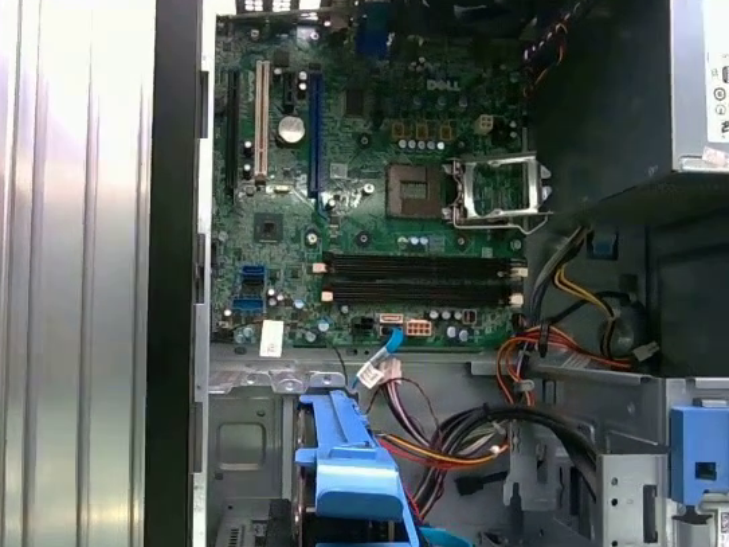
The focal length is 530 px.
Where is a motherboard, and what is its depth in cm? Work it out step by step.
Location: (349, 149)
Opposite edges: (366, 345), (375, 52)
Size in the image = sqrt((375 - 366)^2 + (345 - 52)^2) = 293 px
Physical size ≈ 22.6 cm
Depth = focal length * physical size / size in the image = 530 * 22.6 / 293 = 40.9 cm
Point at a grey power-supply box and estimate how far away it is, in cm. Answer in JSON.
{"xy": [630, 114], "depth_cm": 30.1}
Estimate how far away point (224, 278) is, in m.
0.39
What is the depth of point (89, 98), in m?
0.41
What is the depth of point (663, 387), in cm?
26.2
